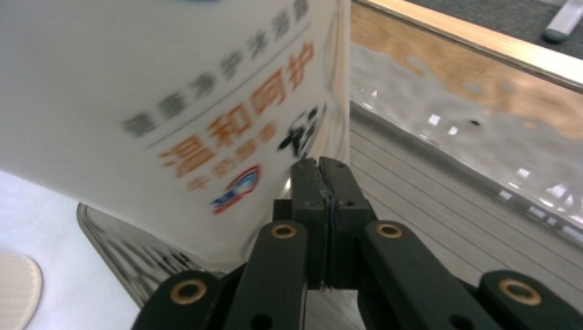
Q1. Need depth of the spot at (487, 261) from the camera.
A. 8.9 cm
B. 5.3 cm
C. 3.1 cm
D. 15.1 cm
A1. D.

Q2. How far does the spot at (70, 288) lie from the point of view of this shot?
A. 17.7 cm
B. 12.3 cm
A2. A.

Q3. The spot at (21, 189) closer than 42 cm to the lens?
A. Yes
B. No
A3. A.

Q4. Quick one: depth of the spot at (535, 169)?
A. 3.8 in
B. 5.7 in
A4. B.

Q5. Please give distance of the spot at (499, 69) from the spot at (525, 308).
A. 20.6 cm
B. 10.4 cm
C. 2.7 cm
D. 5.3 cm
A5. B.

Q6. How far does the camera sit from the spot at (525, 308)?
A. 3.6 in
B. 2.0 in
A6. B.

